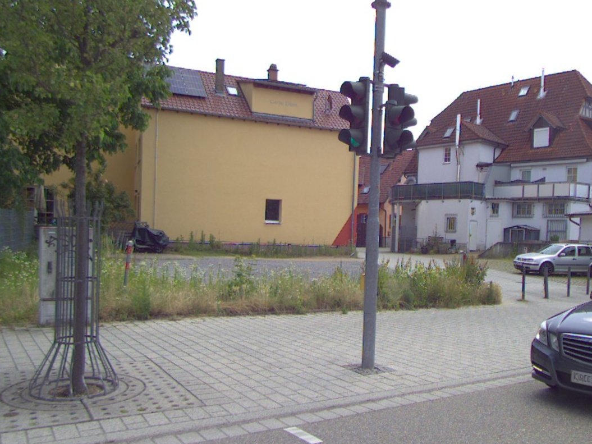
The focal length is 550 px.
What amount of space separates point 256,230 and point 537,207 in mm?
20898

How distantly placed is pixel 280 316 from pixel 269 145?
20.1m

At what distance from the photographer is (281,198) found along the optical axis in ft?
96.9

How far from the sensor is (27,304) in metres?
9.38

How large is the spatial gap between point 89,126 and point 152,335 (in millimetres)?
3505

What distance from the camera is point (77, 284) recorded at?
557 cm

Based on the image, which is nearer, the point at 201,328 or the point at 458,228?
the point at 201,328

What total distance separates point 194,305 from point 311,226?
19944 mm

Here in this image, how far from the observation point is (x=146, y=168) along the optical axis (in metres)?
27.0

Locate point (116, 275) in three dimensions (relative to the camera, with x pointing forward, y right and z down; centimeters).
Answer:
(1119, -358, 104)

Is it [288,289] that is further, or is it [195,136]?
[195,136]

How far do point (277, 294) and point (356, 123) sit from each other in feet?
18.3

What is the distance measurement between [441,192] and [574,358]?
35.4 meters

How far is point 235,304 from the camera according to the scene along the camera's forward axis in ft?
35.4

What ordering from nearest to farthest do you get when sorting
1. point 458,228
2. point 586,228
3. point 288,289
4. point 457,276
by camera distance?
point 288,289, point 457,276, point 586,228, point 458,228

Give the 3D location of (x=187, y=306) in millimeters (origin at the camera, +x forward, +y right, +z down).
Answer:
(10336, -2017, 1520)

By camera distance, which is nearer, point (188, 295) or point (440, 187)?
point (188, 295)

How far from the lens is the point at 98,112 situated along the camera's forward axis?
5.16 meters

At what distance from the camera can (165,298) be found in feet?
33.2

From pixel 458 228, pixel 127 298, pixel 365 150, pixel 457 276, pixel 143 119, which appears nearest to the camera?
pixel 365 150

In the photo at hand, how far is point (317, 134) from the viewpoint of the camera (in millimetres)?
30247

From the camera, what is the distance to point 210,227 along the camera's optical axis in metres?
28.1

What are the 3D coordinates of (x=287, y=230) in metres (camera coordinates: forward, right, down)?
(29.67, -0.46, 0.47)
